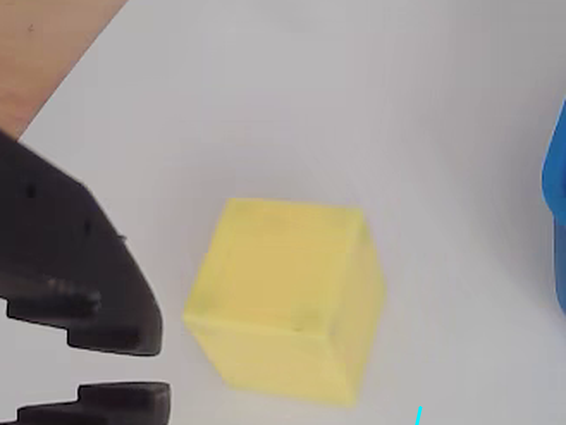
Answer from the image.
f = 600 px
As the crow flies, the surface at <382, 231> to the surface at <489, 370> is 8.0 cm.
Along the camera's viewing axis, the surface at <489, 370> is 23.3 cm out.
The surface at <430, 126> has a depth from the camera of 29.6 cm.
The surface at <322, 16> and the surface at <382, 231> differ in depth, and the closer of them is the surface at <382, 231>.
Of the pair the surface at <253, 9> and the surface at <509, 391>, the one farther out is the surface at <253, 9>.
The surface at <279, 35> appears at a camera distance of 34.7 cm.
